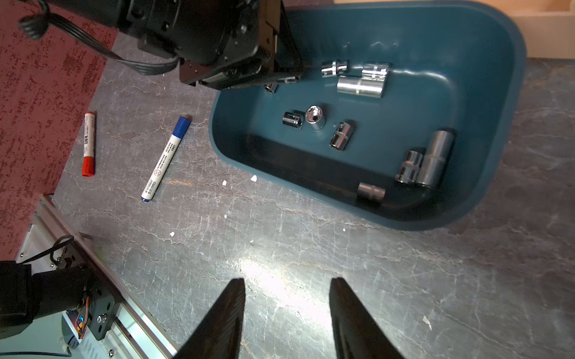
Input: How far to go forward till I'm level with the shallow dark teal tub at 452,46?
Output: About 13.6 centimeters, forward only.
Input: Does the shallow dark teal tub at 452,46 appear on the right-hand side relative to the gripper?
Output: yes
